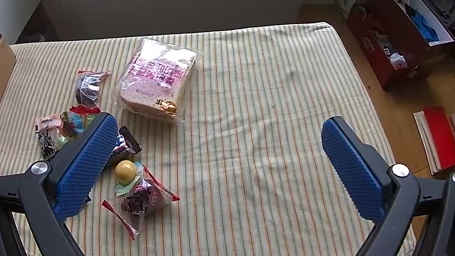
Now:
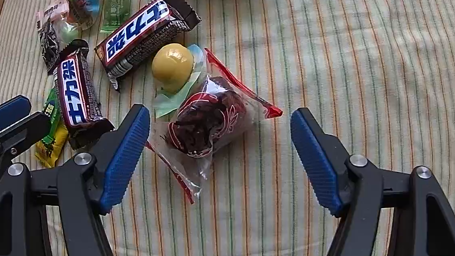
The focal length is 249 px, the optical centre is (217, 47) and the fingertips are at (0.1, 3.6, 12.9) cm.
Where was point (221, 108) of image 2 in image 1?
[148, 193]
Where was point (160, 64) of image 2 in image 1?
[119, 169]
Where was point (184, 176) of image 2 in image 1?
[130, 225]
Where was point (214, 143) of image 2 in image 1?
[145, 209]
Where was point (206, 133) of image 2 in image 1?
[141, 203]
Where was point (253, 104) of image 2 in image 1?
[166, 194]
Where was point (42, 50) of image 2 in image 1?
[41, 146]
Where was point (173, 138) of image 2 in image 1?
[125, 204]
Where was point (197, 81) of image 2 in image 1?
[137, 180]
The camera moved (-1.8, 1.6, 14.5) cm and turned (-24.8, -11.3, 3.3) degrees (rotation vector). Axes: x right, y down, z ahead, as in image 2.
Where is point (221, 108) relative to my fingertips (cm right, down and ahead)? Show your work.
In image 1: (148, 193)
Lens distortion: too large to triangulate
Depth by eye: about 11.3 cm
Right of the camera = (x - centre x) * depth / focal length = (221 - 217) * 11.3 / 249 = 0.2 cm
Down from the camera = (y - centre y) * depth / focal length = (108 - 47) * 11.3 / 249 = 2.8 cm
From the fingertips = (right, down, depth) - fingertips = (0.2, 2.8, 11.3) - (0.1, 3.6, 12.9) = (0.1, -0.8, -1.6) cm
Between the fingers? maybe
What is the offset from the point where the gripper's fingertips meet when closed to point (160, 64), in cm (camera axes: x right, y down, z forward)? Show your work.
In image 1: (119, 169)
Lens distortion: too large to triangulate
Depth by eye: about 14.2 cm
Right of the camera = (x - centre x) * depth / focal length = (160 - 217) * 14.2 / 249 = -3.3 cm
Down from the camera = (y - centre y) * depth / focal length = (64 - 47) * 14.2 / 249 = 1.0 cm
From the fingertips = (right, down, depth) - fingertips = (-3.3, 1.0, 14.2) - (0.1, 3.6, 12.9) = (-3.4, -2.6, 1.3) cm
Between the fingers? no
